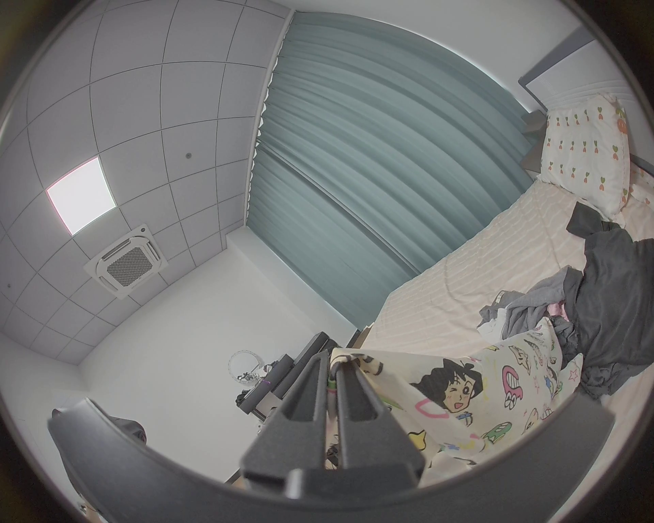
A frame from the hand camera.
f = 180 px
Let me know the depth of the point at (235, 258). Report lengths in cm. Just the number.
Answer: 316.0
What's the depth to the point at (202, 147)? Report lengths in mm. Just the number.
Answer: 1467
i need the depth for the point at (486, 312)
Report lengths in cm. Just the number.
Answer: 49.1
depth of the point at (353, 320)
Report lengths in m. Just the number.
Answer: 2.938
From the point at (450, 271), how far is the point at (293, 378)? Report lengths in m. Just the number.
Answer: 2.278
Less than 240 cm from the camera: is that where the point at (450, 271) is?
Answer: yep
